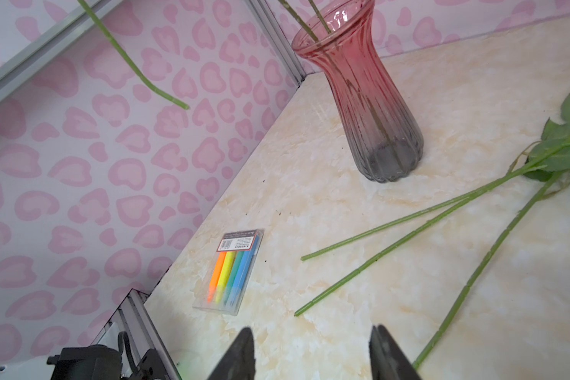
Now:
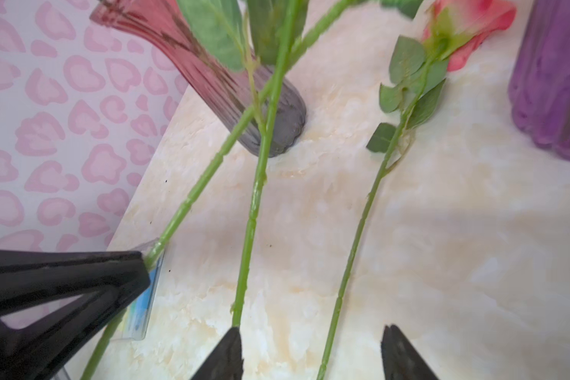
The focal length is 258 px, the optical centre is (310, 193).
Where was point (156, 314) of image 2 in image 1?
[250, 296]
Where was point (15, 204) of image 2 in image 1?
[142, 172]
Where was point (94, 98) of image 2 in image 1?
[215, 99]
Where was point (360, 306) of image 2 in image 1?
[481, 341]
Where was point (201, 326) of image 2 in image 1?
[298, 319]
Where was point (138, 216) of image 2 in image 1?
[233, 206]
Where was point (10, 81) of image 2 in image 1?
[164, 75]
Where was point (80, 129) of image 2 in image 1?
[199, 122]
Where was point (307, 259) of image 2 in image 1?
[419, 284]
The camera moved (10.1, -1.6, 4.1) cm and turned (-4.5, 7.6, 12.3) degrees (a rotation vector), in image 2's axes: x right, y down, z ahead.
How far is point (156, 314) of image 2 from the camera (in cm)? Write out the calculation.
Same point in image 1: (250, 296)
Lens distortion: small, but non-square pixels can throw off triangulation
Estimated depth ≈ 36.3 cm
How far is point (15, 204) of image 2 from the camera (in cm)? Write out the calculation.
Same point in image 1: (142, 172)
Lens distortion: small
Corrected for the turn = (142, 172) rotated by (4.5, -7.6, -12.3) degrees = (85, 193)
Disparity in x = 85 - 15 = 70 px
Pixels from centre = 85 - 310 = -225 px
Depth = (focal length · move right - pixels from centre · move ahead) / disparity = (258 · 10.1 - (-225) · 4.1) / 70 = (2605.8 - (-922.5)) / 70 = 3528.3 / 70 = 50.4 cm
